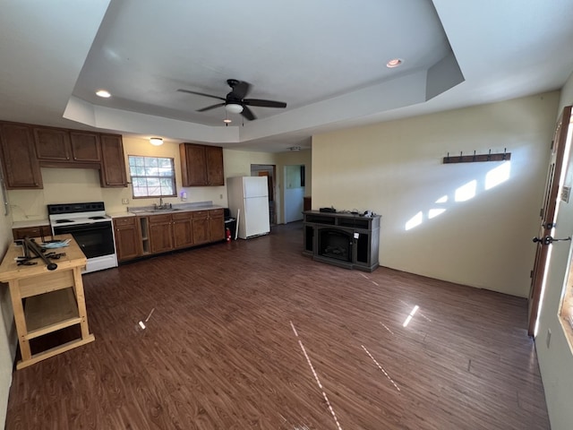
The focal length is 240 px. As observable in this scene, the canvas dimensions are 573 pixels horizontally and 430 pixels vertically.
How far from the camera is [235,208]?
6430mm

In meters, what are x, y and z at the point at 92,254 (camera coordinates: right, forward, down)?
(-3.34, 4.07, 0.69)

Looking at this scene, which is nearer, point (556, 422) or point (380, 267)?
point (556, 422)

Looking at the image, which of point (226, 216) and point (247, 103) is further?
point (226, 216)

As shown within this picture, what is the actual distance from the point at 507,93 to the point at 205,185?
220 inches

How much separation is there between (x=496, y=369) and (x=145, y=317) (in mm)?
3393

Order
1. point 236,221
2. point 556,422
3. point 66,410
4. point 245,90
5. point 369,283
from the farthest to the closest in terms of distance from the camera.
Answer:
point 236,221 > point 369,283 > point 245,90 > point 66,410 > point 556,422

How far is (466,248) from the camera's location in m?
3.27

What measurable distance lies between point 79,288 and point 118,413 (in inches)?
49.1

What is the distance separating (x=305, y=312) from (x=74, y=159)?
444 centimetres

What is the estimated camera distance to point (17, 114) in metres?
3.03

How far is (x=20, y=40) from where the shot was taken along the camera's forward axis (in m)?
1.49

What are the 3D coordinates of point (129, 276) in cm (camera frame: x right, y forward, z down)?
(-260, 391, 101)

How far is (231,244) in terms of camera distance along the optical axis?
19.2 ft

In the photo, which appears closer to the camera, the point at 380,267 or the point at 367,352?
the point at 367,352

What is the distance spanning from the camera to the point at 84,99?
3.51 metres

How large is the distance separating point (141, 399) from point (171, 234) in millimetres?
3738

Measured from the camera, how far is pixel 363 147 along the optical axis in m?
4.09

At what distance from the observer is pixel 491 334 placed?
7.54ft

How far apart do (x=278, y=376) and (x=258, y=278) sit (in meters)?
1.95

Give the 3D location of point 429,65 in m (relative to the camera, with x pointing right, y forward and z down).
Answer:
(1.62, 2.68, -1.69)

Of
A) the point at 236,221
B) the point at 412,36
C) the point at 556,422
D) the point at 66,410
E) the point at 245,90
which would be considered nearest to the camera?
the point at 556,422

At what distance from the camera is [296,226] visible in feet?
25.5
